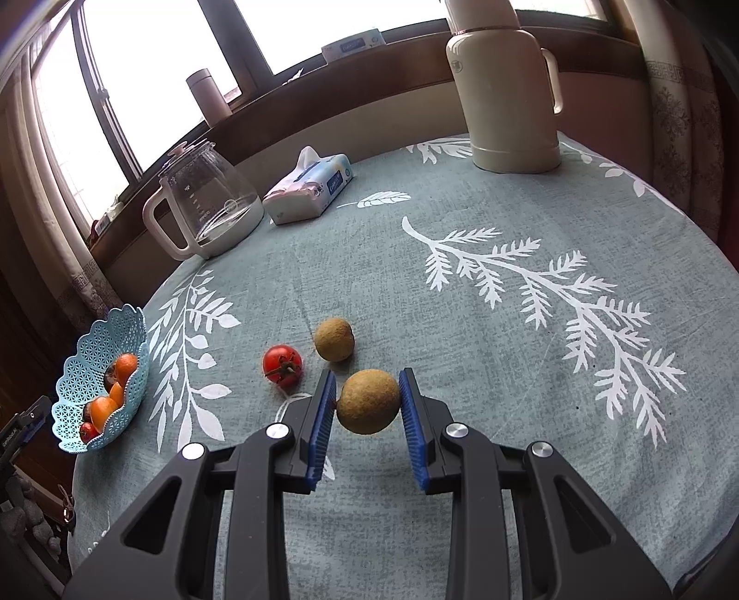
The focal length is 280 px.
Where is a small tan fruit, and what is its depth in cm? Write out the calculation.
Position in the image: (335, 338)
Edges: (327, 319), (341, 360)
Size in pixels = √((341 − 327)² + (360 − 319)²) = 43 px
Actual size ≈ 2.8 cm
Depth = focal length × actual size / size in pixels = 280 × 2.8 / 43 = 18.2 cm
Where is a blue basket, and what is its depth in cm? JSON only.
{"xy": [127, 326], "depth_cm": 29.0}
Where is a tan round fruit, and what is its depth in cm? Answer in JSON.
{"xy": [368, 405], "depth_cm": 10.4}
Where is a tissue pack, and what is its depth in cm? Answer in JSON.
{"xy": [317, 180], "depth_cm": 36.2}
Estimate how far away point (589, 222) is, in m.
0.180
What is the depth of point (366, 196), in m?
0.358
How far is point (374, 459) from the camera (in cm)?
12.9
